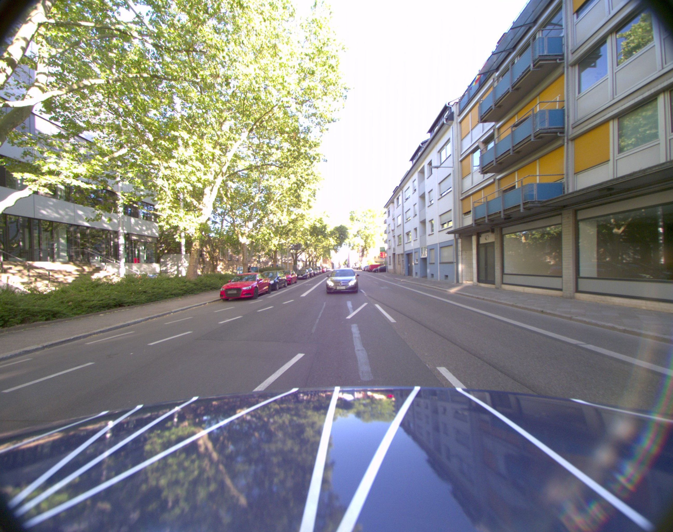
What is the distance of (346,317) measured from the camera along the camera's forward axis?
7762 millimetres

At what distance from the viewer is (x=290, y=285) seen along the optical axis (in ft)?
73.5

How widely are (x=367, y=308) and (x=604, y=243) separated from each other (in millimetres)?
13923

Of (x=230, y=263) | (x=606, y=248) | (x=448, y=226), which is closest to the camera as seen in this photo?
(x=606, y=248)

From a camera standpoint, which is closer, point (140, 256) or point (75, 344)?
point (75, 344)

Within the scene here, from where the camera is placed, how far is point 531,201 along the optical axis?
29.6ft

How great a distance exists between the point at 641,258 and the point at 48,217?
3807 centimetres

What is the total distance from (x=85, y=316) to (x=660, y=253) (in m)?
26.5

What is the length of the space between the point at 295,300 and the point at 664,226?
790 inches

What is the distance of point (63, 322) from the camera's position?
740 centimetres

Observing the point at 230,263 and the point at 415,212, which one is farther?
the point at 230,263

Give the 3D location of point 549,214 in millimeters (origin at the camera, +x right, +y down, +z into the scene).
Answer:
(8750, -2236, 9764)

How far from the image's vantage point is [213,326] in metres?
7.31

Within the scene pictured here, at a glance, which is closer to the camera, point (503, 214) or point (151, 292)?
point (503, 214)

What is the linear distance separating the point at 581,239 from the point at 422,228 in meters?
17.6

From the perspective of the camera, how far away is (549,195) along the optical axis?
9.00 m

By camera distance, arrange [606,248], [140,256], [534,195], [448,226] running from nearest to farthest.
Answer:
[534,195], [606,248], [448,226], [140,256]

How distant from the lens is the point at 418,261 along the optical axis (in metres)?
27.3

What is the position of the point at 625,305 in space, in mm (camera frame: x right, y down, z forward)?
(8859, 1146, 7284)

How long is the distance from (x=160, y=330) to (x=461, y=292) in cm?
1382

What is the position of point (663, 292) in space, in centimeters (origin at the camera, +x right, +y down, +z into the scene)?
(889, 65, 646)

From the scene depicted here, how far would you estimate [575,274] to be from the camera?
880 centimetres

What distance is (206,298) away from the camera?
13.6 meters
